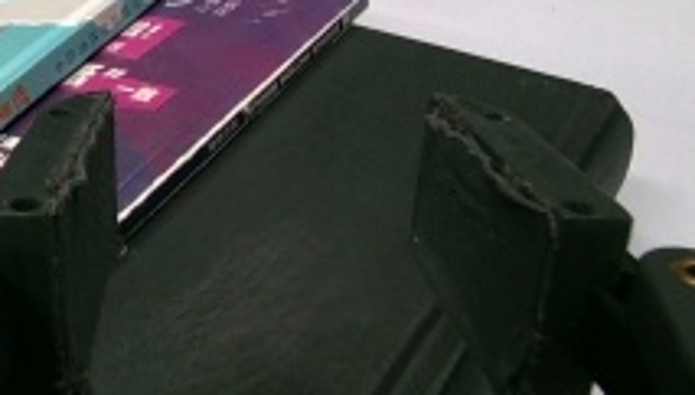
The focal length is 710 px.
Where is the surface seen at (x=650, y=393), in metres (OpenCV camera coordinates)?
(0.027, 0.018, 0.073)

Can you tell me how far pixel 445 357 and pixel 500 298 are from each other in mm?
53

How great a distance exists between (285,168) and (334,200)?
17 mm

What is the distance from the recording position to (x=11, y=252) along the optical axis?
66mm

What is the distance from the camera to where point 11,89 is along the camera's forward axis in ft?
0.57

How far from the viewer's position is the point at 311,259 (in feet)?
0.50

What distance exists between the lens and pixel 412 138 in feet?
0.59

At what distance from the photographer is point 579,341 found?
82 millimetres

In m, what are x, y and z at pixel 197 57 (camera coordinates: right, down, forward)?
(-0.043, -0.040, 0.197)

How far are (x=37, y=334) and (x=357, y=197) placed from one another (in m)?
0.10

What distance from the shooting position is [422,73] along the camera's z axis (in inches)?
7.87

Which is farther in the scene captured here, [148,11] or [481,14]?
[481,14]

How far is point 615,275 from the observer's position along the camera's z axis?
3.13 inches

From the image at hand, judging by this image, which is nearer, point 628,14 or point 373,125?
point 373,125

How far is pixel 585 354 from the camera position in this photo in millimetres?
83

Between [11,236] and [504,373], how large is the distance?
57 millimetres

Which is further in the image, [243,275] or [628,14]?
[628,14]

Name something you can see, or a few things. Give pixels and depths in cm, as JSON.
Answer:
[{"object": "notebook", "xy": [370, 125], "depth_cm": 18.5}]
